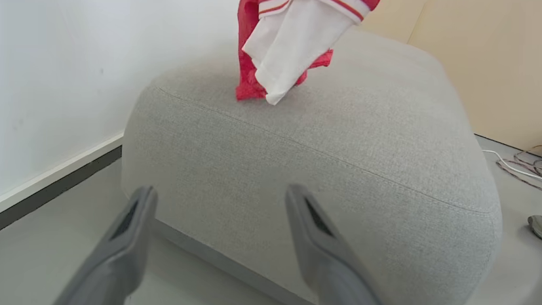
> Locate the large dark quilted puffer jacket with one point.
no large dark quilted puffer jacket in view
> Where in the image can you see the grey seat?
(318, 135)
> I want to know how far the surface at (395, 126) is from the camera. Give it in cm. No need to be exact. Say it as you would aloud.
forty-eight centimetres
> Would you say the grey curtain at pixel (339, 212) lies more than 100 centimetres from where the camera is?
can't see any grey curtain
